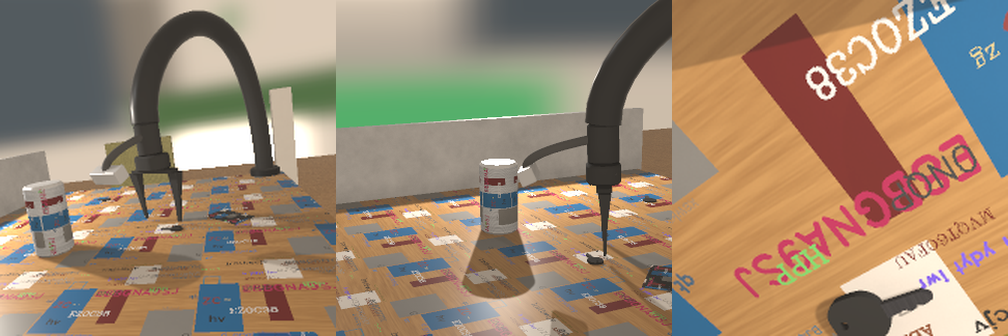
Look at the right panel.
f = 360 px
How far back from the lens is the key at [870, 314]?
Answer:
5.3 inches.
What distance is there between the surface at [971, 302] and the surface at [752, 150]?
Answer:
3.7 inches.
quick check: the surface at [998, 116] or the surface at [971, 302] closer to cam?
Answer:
The surface at [998, 116].
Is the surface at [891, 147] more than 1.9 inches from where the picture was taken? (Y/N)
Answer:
Y.
